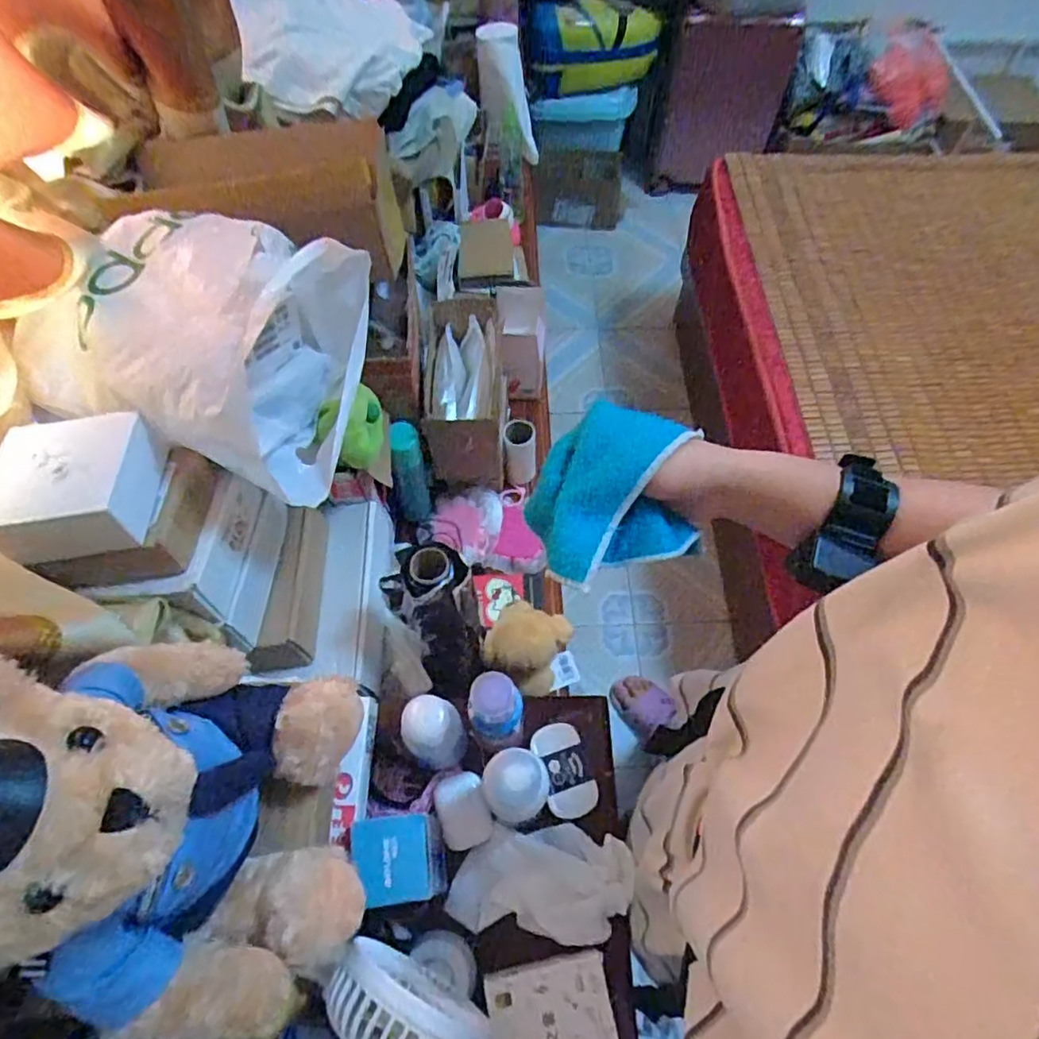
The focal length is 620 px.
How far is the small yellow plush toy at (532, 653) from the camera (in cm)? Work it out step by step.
Opposite edges: (555, 614), (524, 695)
Physical size ≈ 9.7 cm
Apparent size = √((555 - 524)² + (695 - 614)²) = 87 px
Depth = focal length × physical size / apparent size = 620 × 9.7 / 87 = 69.1 cm
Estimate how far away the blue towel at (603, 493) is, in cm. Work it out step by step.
Opposite edges: (591, 406), (590, 578)
Physical size ≈ 11.5 cm
Apparent size = √((591 - 590)² + (578 - 406)²) = 172 px
Depth = focal length × physical size / apparent size = 620 × 11.5 / 172 = 41.5 cm
